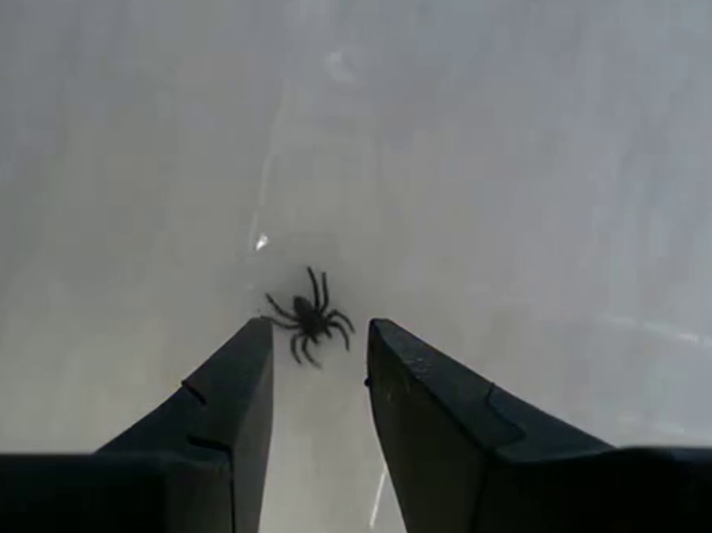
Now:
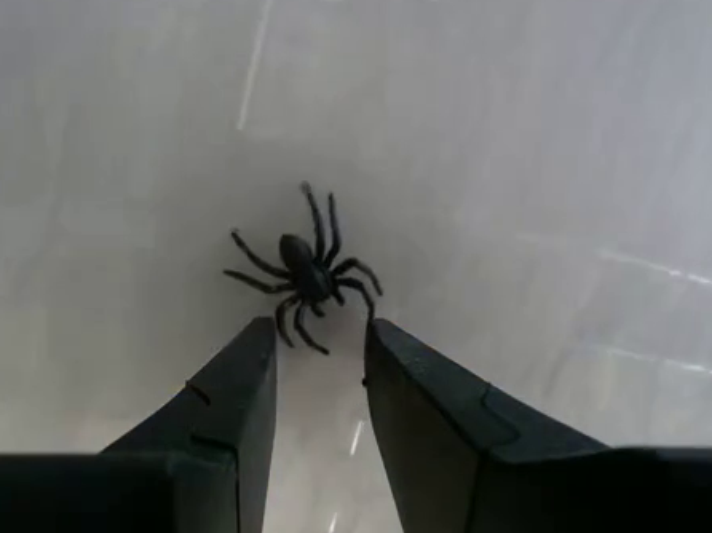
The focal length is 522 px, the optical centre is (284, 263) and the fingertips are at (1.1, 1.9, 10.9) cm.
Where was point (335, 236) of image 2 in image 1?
[326, 297]
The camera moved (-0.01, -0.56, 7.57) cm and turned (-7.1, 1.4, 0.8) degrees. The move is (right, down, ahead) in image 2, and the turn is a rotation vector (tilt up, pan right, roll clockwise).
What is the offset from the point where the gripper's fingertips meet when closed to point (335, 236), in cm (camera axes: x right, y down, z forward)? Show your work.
Match in image 1: (326, 297)
Lens distortion: small
Corrected for the turn = (326, 297) rotated by (7.1, -1.4, -0.8) degrees = (313, 232)
Disparity in x = 313 - 335 = -22 px
Pixels from centre = 313 - 284 = 29 px
Depth = (focal length * move right - pixels from centre * move ahead) / disparity = (522 * (-0.01) - 29 * 7.57) / (-22) = (-5.22 - 219.53) / (-22) = -224.75 / (-22) = 10.2 cm
Right of the camera = (x - centre x) * depth / focal length = (335 - 284) * 10.2 / 522 = 1.0 cm
Down from the camera = (y - centre y) * depth / focal length = (236 - 263) * 10.2 / 522 = -0.5 cm
Offset = (right, down, depth) - fingertips = (1.0, -0.5, 10.2) - (1.1, 1.9, 10.9) = (-0.1, -2.4, -0.7) cm
Is that point where the fingertips would close? no
